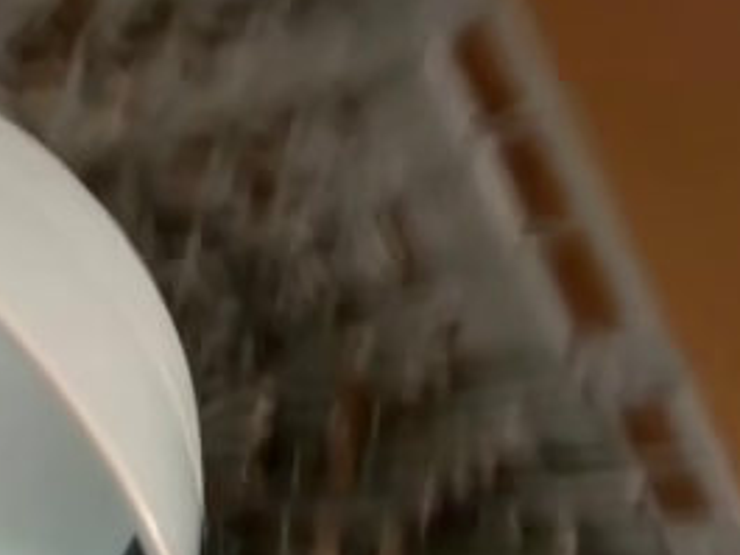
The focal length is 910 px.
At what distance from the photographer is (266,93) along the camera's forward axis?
40.1cm

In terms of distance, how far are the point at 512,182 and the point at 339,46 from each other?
0.342ft

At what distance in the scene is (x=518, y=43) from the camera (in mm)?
431

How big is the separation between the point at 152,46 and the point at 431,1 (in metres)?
0.137

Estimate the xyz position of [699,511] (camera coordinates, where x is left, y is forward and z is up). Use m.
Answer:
(-0.149, 0.464, -0.108)

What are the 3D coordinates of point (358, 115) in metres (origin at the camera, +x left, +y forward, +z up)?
(0.006, 0.426, 0.076)

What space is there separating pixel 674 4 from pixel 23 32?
0.301 metres

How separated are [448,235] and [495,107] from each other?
64mm

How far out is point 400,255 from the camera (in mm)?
428

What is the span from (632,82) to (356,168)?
13.9 cm

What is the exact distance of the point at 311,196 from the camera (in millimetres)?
406

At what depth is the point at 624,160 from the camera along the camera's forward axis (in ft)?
1.495

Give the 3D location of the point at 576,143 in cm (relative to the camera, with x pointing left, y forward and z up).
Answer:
(-9.3, 44.1, 6.3)

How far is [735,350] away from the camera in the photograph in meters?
0.464

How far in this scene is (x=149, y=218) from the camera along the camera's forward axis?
0.356m

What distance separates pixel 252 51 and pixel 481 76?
0.109 m

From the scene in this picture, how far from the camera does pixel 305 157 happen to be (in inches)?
16.04

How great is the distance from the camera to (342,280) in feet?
1.345
